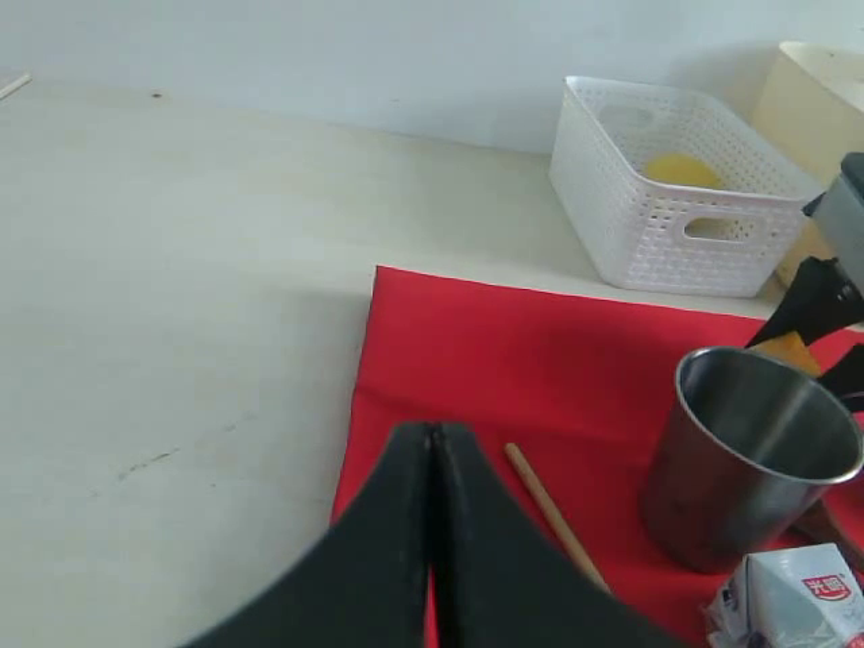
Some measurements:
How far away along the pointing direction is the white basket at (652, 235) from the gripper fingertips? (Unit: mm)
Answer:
343 mm
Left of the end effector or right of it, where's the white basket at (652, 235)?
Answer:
right
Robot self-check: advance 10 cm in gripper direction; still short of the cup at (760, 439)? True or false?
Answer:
true
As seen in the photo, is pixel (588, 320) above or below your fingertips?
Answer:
above
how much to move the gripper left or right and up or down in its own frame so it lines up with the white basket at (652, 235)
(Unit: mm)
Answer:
right: 152 mm, down: 51 mm
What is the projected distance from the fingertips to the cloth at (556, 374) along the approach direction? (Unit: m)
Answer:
0.248 m
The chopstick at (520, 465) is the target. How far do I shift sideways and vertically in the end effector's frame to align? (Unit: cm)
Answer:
right: 4.4 cm, down: 12.5 cm
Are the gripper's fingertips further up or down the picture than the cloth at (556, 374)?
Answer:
down
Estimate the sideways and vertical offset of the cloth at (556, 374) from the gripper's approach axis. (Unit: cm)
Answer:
right: 7.3 cm, down: 10.9 cm
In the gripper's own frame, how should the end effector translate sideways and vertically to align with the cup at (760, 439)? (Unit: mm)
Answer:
right: 156 mm, down: 105 mm
